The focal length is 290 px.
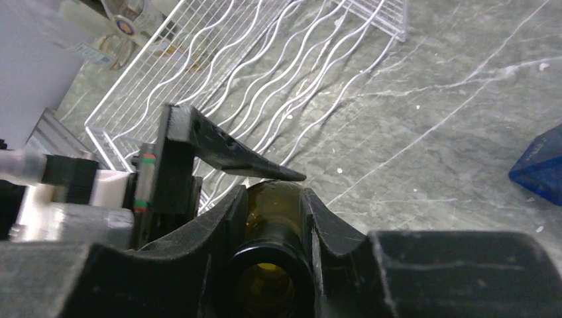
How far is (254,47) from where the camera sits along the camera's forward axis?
0.48 meters

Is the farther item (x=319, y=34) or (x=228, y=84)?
(x=228, y=84)

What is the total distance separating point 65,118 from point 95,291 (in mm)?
756

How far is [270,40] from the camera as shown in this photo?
0.47m

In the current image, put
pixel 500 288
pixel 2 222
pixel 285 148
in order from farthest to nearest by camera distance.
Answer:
pixel 285 148 > pixel 2 222 > pixel 500 288

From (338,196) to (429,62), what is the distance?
214 millimetres

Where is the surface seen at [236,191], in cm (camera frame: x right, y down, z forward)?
(-2.3, 1.6, 13.3)

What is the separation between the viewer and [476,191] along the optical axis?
335 mm

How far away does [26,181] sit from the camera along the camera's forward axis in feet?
0.52

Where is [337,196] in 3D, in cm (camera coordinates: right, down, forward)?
(6.9, 5.3, 39.0)

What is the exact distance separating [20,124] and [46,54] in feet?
0.55

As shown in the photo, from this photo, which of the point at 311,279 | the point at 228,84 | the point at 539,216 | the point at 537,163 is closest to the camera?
the point at 311,279

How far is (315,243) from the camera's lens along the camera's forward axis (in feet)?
0.32

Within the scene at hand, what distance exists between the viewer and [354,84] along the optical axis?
1.344 ft

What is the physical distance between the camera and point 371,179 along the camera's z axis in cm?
37.9

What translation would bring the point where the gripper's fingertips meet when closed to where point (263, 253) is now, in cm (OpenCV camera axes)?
(-0.2, 1.5, -4.9)

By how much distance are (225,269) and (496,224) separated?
1.131 feet

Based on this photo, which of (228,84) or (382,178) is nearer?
(382,178)

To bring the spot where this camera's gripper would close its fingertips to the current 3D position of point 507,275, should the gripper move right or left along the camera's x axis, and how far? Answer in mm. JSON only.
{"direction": "right", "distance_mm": 30}

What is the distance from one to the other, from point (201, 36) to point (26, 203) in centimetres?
42.5

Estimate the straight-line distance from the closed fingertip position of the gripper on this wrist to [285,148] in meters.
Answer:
0.28

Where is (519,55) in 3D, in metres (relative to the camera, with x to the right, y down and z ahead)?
(0.282, -0.124, 0.343)

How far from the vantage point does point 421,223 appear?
1.145ft

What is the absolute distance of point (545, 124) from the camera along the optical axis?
0.32 metres

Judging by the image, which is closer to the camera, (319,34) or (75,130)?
(319,34)

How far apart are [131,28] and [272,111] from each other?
9.18 inches

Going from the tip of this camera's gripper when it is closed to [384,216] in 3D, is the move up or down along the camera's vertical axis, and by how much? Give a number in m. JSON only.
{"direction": "down", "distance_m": 0.056}
